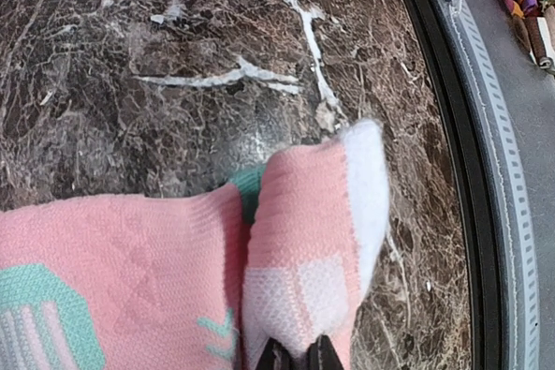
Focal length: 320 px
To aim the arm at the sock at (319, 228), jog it 5 mm to the right and 42 mm up.
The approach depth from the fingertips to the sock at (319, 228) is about 8 mm.
